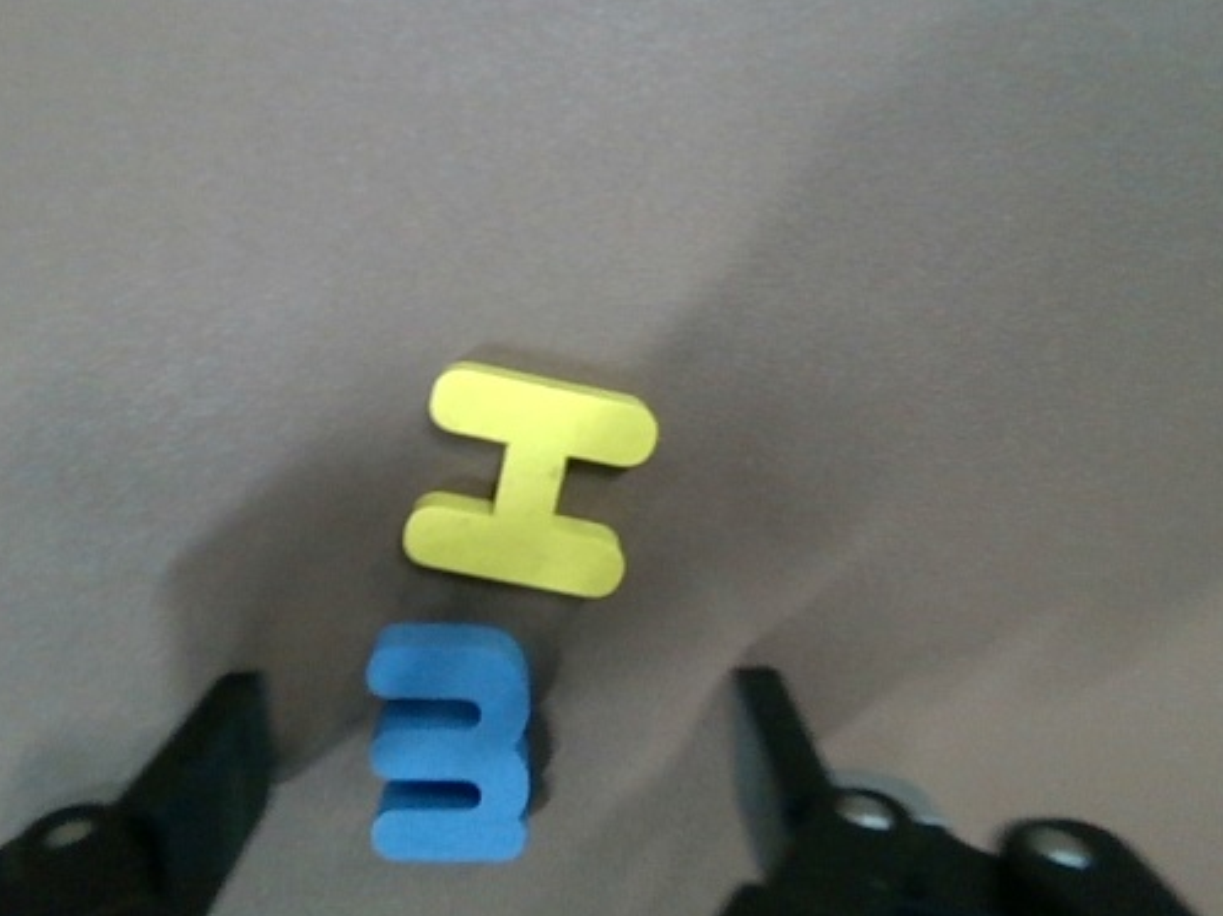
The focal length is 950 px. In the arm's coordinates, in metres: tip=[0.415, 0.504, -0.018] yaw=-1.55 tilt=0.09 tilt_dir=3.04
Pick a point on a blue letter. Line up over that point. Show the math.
Blue letter: pixel (455, 750)
Going straight down, the gripper lands at: (502, 696)
Error right in the image ≈ -0.006 m
Error up in the image ≈ 0.004 m
Image right, in the arm's axes = (cos(yaw), sin(yaw)) = (cos(-1.55), sin(-1.55)) = (0.021, -1.000)
Image up, in the arm's axes = (-sin(yaw), cos(yaw)) = (1.000, 0.021)
Move = error right × image right + error up × image up = -0.006 × (0.021, -1.000) + 0.004 × (1.000, 0.021) = (0.004, 0.006) m
New position = tip + move = (0.415, 0.504) + (0.004, 0.006) = (0.419, 0.510) m
Length of the move = √(0.004² + 0.006²) = 0.007 m
Lined up already (within 0.02 m)? 0.007 < 0.02, so yes
